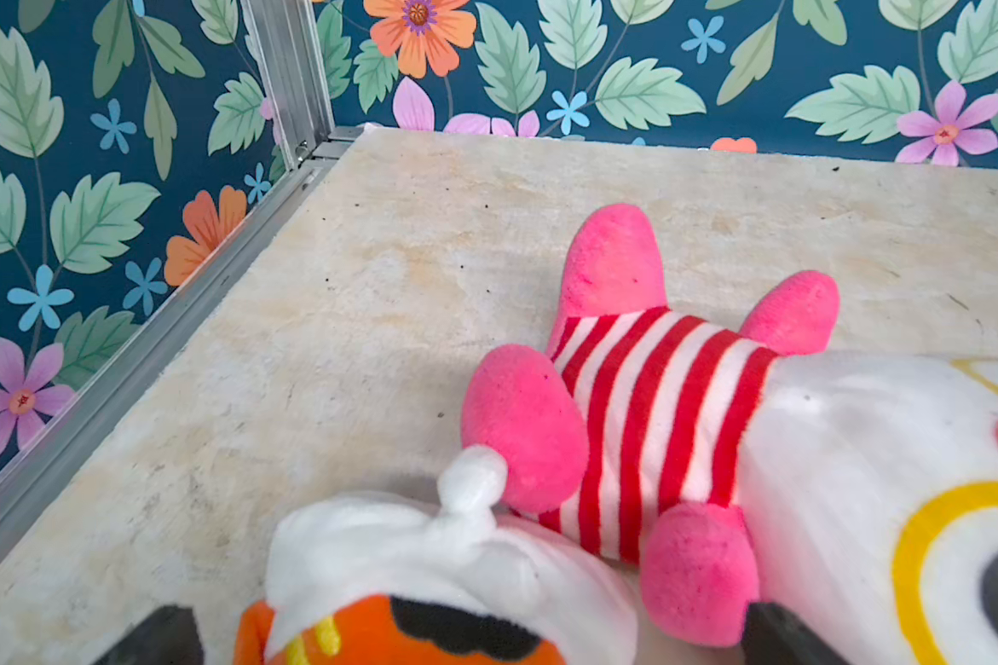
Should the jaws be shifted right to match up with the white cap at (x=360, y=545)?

No.

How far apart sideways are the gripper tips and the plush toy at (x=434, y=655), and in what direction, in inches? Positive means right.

-0.4

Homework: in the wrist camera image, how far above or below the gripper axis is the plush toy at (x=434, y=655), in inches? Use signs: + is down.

1.0

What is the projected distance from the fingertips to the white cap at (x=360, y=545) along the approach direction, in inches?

1.4

